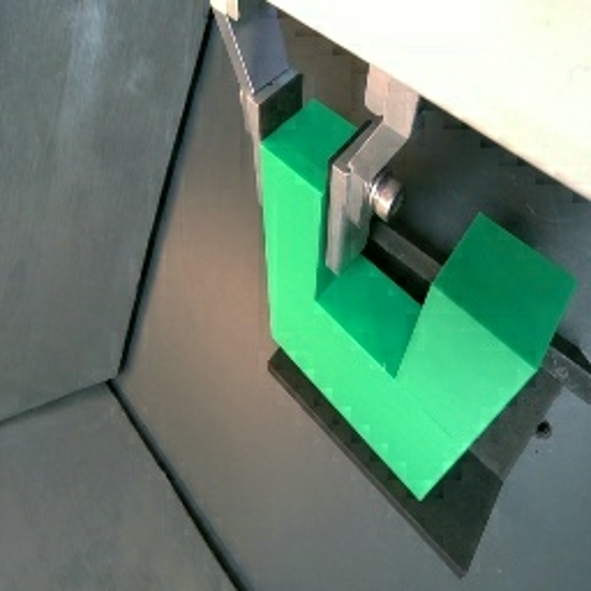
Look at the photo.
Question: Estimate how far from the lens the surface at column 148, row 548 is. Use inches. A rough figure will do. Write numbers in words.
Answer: Eleven inches

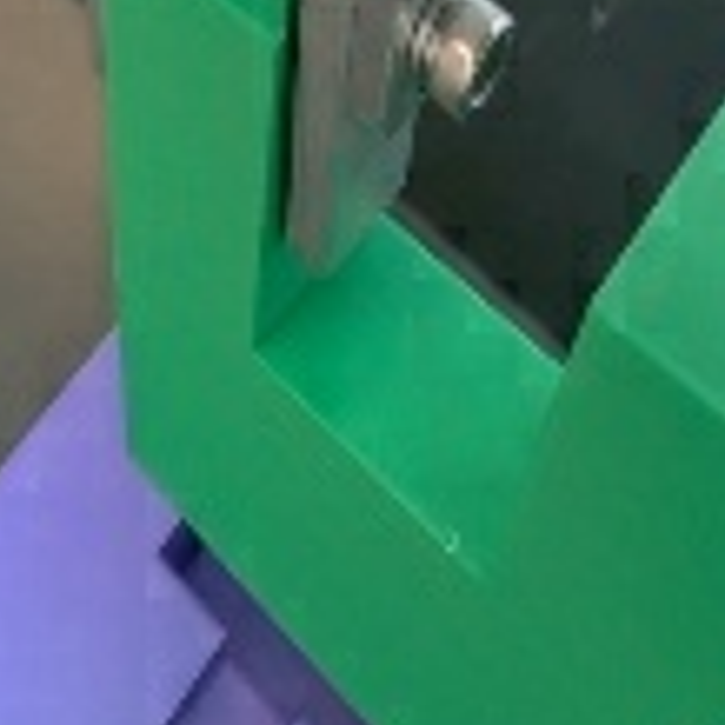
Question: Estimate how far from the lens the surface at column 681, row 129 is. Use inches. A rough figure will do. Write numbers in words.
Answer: Seventeen inches

